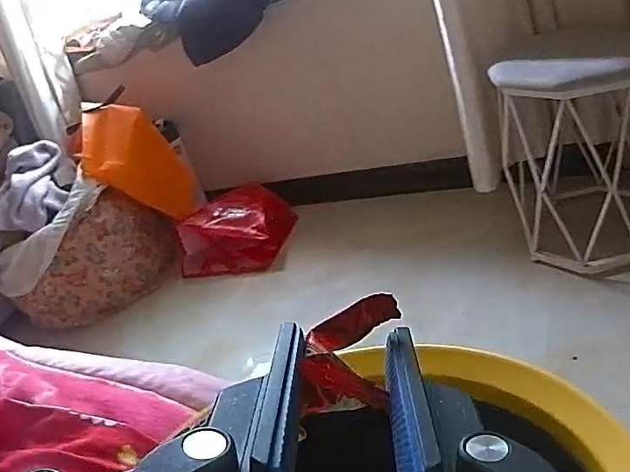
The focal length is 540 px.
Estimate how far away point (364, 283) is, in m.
1.30
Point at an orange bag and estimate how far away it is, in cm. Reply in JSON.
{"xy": [127, 155], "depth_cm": 147.5}
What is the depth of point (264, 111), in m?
1.60
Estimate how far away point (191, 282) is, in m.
1.54
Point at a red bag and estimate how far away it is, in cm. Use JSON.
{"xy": [239, 230], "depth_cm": 151.2}
